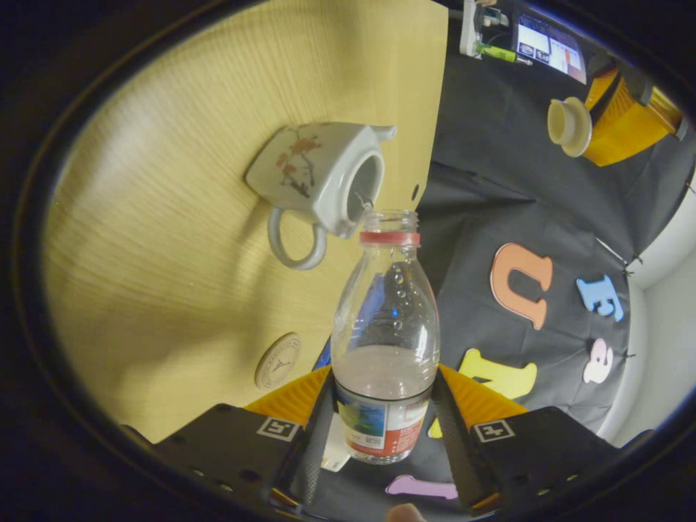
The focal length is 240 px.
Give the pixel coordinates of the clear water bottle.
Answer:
(386, 326)

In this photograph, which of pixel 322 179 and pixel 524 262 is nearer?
pixel 322 179

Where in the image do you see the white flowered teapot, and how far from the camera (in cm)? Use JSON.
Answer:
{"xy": [317, 181], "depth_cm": 8.1}

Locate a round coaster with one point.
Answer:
[278,360]

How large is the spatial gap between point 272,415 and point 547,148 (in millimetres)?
1081

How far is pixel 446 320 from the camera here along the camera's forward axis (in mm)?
571

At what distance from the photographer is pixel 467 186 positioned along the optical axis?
0.885 metres

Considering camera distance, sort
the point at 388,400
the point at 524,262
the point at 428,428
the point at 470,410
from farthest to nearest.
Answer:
the point at 524,262
the point at 428,428
the point at 388,400
the point at 470,410

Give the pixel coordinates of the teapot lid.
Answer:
[568,125]

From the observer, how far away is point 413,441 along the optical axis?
0.340 feet

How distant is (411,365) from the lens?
3.64 inches

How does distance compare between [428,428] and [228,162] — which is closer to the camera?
[228,162]

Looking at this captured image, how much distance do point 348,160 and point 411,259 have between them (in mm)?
57

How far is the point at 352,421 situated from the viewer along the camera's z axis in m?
0.102

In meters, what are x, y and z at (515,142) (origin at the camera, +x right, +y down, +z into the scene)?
(0.620, -0.543, 0.609)

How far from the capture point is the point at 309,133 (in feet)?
0.287

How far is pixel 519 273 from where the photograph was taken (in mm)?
634

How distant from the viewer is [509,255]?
0.668 m

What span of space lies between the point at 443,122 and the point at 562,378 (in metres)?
1.175

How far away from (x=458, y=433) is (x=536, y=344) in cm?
70.9

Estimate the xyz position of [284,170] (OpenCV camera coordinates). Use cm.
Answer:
(-2.8, -4.2, 8.7)
